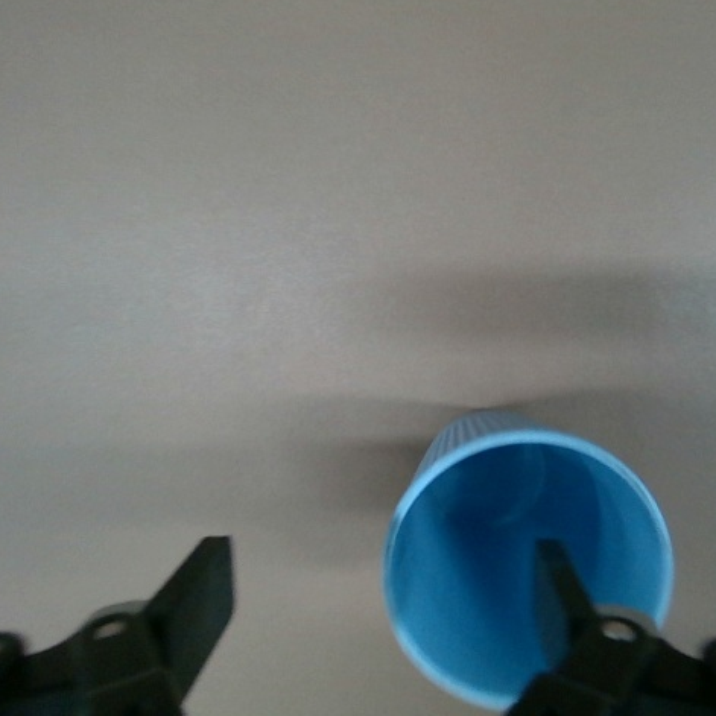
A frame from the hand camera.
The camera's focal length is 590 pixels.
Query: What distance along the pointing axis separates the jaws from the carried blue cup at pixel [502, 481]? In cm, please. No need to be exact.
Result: 10 cm
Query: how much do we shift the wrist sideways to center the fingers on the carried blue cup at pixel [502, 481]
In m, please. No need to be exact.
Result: 0.05 m to the right
